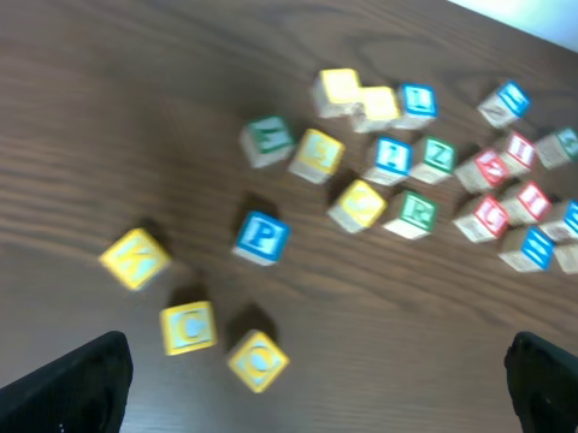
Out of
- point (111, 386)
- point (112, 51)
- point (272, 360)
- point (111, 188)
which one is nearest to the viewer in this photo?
point (111, 386)

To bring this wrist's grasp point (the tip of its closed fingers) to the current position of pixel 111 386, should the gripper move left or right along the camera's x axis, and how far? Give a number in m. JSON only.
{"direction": "left", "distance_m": 0.046}

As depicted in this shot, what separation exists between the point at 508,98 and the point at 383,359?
28.7 cm

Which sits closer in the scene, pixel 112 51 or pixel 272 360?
pixel 272 360

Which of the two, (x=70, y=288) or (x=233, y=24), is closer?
(x=70, y=288)

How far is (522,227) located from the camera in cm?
38.6

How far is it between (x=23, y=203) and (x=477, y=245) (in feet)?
1.245

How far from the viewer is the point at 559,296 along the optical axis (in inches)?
14.97

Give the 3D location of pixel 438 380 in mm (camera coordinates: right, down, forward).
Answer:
(130, 142, 329)

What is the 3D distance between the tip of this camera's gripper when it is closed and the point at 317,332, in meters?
0.226

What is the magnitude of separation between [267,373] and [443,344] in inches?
6.55

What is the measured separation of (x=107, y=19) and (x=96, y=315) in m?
0.236

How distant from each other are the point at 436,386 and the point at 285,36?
0.343 meters

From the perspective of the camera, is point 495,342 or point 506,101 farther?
point 506,101

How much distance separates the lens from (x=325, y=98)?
33.7 cm

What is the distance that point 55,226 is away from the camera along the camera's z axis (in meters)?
0.285

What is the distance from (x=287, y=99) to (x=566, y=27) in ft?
1.196

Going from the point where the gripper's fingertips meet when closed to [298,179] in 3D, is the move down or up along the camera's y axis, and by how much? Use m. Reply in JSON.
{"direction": "up", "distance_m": 0.065}

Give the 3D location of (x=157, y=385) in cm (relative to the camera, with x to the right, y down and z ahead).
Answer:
(-9.1, 11.8, 27.8)

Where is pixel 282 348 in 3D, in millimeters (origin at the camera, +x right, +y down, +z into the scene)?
(-5, 102, 303)

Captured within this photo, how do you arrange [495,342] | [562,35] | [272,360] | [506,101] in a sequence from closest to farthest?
[272,360] < [495,342] < [506,101] < [562,35]

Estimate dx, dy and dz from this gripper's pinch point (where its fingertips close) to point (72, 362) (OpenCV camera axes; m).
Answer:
(-0.048, -0.005, -0.016)

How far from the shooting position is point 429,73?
401mm

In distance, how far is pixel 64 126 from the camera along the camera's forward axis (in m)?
0.302

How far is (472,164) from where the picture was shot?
1.169 ft

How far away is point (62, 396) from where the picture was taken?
0.075 metres

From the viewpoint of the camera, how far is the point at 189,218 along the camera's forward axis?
1.011 ft
